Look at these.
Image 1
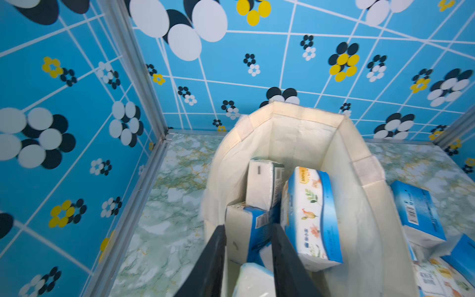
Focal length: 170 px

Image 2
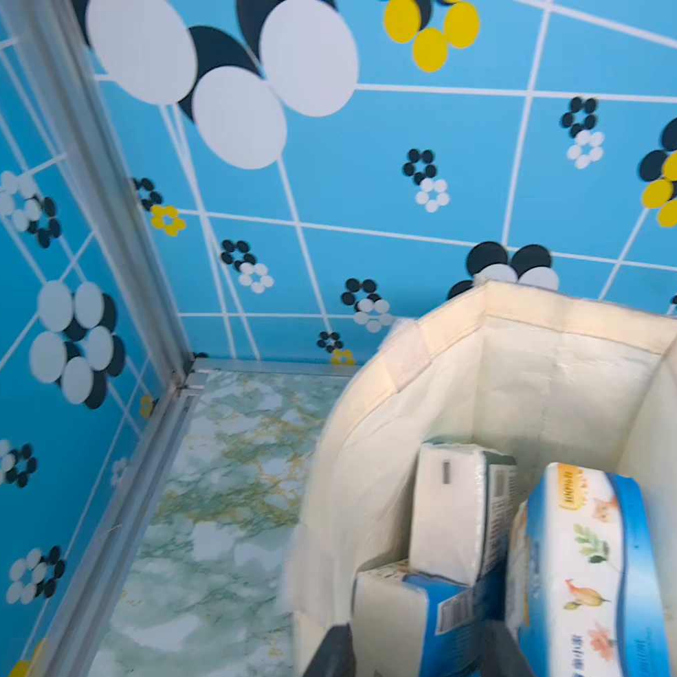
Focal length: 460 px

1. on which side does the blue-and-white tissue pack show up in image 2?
right
